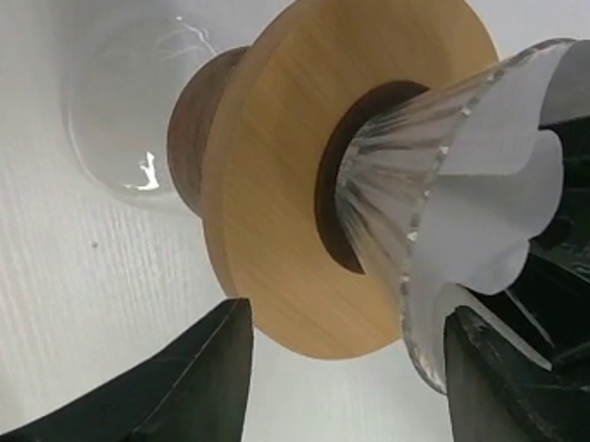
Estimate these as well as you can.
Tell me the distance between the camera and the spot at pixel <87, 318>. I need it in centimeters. Measured from the camera, the spot at pixel <87, 318> is 32 centimeters away.
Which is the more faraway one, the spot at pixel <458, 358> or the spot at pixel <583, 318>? From the camera's viewpoint, the farther of the spot at pixel <458, 358> and the spot at pixel <583, 318> is the spot at pixel <583, 318>.
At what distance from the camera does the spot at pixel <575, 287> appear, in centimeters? The depth of the spot at pixel <575, 287> is 16 centimeters.
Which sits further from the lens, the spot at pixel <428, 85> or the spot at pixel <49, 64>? Ranking the spot at pixel <49, 64> and the spot at pixel <428, 85> by depth, the farther comes out as the spot at pixel <49, 64>.
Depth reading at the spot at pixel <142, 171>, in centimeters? The z-distance from the camera to the spot at pixel <142, 171> is 32 centimeters.
